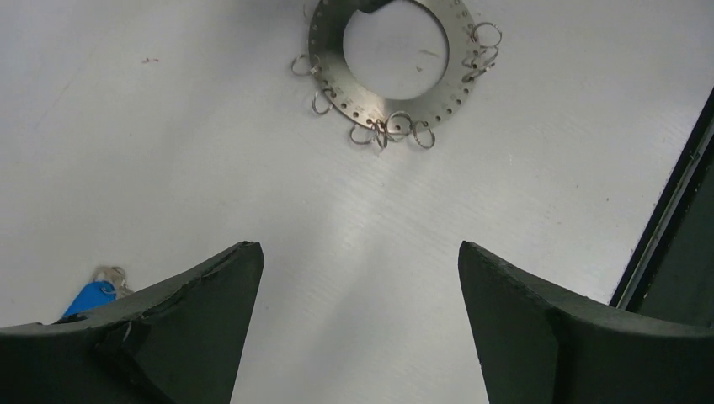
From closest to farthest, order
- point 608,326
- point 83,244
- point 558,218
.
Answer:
point 608,326
point 83,244
point 558,218

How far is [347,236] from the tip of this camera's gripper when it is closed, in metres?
0.129

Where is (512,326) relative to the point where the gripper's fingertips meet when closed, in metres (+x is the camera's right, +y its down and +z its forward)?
(0.041, 0.014, -0.054)

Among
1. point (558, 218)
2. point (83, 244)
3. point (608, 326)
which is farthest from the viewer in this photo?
point (558, 218)

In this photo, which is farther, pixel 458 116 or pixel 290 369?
pixel 458 116

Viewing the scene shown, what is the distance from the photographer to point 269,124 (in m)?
0.277

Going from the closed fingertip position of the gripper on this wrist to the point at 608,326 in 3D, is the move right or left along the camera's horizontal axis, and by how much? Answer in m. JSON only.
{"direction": "right", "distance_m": 0.046}

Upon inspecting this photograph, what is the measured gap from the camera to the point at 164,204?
26.5 cm

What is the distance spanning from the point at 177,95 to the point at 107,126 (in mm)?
54

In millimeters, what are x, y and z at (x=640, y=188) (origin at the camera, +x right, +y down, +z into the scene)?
(237, -14, 308)

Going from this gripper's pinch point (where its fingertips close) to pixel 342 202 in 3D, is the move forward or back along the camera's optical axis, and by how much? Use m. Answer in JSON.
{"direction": "forward", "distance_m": 0.130}

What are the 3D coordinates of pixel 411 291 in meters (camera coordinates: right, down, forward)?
(0.037, 0.066, 0.280)

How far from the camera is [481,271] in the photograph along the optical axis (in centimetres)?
12.2

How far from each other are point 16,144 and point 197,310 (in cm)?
27.0

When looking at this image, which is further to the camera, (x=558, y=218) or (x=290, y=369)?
(x=558, y=218)

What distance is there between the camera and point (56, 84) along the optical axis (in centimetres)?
26.3

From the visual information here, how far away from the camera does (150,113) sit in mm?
268

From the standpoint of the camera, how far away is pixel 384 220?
0.282m

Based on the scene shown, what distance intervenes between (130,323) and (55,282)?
0.834 ft

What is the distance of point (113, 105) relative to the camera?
0.266 metres

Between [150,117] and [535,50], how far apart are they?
1.027 ft

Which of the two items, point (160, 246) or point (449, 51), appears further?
point (449, 51)

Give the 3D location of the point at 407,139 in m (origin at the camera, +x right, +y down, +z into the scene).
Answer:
(0.036, -0.052, 0.288)

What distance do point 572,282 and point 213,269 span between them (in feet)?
0.947

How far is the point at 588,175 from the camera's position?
0.995 feet

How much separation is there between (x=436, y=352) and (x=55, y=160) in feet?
1.025

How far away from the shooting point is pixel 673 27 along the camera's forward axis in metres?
0.323
